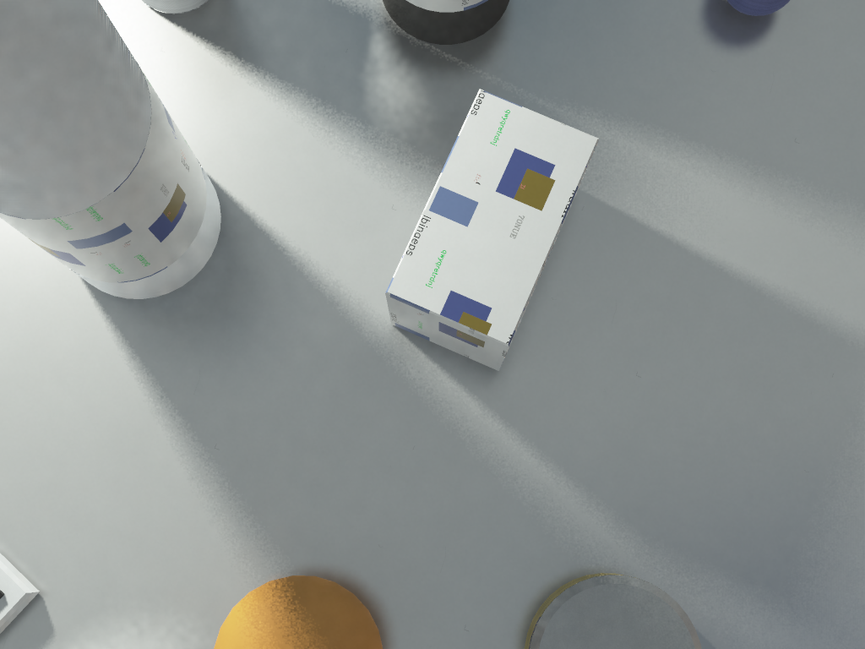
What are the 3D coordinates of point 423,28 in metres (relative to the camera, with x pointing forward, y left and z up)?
(0.618, 0.005, 0.164)

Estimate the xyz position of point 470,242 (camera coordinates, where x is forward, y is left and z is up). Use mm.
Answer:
(530, -18, 39)

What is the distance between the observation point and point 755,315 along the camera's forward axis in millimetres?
604

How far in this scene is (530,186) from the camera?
535mm

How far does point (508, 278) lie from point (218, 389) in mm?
175

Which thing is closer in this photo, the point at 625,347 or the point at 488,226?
the point at 488,226

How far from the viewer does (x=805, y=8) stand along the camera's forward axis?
0.64 metres

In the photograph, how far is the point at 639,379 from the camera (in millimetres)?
598

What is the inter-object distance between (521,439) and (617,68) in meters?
0.22

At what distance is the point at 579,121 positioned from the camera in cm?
62.5

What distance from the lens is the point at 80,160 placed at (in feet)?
1.37

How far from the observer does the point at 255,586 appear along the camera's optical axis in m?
0.58

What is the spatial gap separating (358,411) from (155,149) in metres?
0.19

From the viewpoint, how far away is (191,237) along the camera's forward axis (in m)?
0.57

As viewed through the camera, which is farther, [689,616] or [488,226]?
[689,616]

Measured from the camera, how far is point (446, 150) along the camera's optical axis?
0.62m

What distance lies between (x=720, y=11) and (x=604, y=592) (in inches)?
13.11

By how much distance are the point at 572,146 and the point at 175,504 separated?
10.83 inches

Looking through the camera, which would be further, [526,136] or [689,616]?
[689,616]

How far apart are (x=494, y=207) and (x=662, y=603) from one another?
208 mm

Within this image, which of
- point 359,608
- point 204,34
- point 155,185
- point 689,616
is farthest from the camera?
point 204,34

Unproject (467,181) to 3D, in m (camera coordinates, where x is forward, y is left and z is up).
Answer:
(0.535, -0.017, 0.069)

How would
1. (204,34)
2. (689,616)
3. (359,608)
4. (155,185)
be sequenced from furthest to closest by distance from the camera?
1. (204,34)
2. (689,616)
3. (359,608)
4. (155,185)
